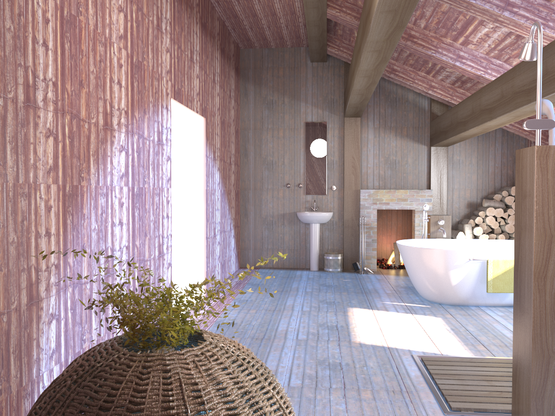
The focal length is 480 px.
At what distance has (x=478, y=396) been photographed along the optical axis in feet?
9.59

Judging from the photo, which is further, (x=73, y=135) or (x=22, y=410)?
(x=73, y=135)

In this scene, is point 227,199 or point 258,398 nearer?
point 258,398

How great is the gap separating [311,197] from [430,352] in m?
4.42

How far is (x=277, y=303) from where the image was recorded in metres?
5.41

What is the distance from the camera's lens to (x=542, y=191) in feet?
7.74

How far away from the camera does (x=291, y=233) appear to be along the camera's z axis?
797 centimetres

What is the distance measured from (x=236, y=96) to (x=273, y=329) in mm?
4421

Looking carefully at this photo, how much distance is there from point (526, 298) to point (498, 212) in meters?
5.15

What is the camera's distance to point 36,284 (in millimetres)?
2466

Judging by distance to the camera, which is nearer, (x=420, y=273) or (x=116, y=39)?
(x=116, y=39)

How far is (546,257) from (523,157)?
0.53 meters

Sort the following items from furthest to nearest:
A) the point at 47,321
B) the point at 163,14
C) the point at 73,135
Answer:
1. the point at 163,14
2. the point at 73,135
3. the point at 47,321

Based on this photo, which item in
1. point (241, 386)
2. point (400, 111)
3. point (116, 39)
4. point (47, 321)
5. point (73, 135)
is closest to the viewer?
point (241, 386)

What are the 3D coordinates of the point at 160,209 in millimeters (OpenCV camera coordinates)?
(-1040, 12, 4262)

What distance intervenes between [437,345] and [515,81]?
2.42m

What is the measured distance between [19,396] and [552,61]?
407 cm

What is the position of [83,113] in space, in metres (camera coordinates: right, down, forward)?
(-1.19, -0.58, 2.93)

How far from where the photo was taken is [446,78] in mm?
6786

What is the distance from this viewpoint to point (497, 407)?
9.07 feet

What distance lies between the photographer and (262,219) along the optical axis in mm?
8002

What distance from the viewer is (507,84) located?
4.46 m

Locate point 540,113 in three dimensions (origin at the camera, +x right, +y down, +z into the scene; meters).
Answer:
(1.43, -0.51, 2.61)
